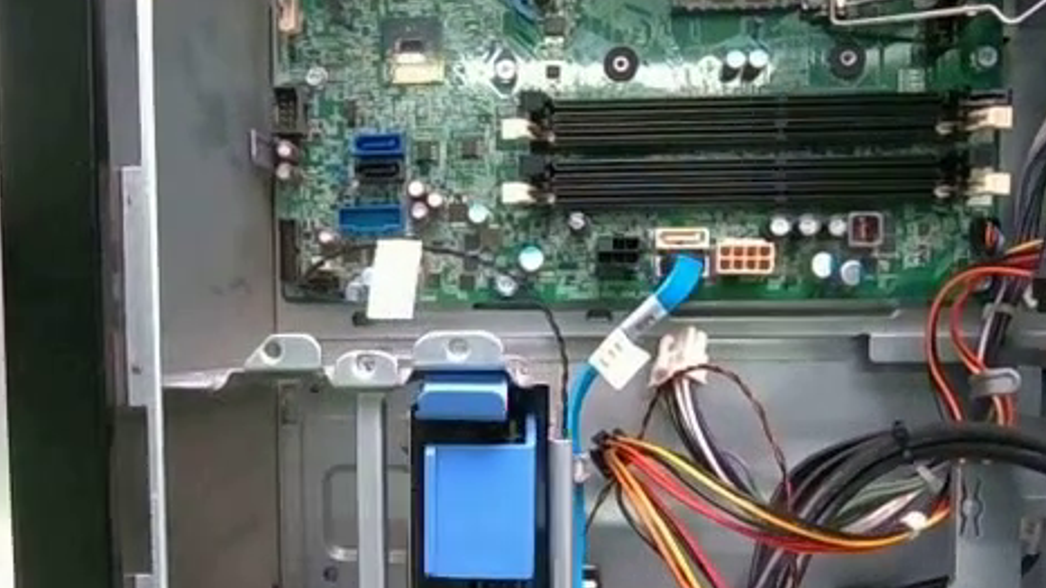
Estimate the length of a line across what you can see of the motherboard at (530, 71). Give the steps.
Physical span ~ 24.5 cm
Edges: (274, 71), (1004, 71)
Span in the image = 1004 - 274 = 730 px
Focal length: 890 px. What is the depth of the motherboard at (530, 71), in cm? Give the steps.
Distance from the camera = focal length * physical span / span in the image = 890 * 24.5 / 730 = 29.9 cm
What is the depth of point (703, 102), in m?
0.295
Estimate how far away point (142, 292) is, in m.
0.165
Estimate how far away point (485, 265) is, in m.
0.308
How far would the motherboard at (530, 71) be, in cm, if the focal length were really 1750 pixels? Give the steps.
Distance from the camera = focal length * physical span / span in the image = 1750 * 24.5 / 730 = 58.7 cm
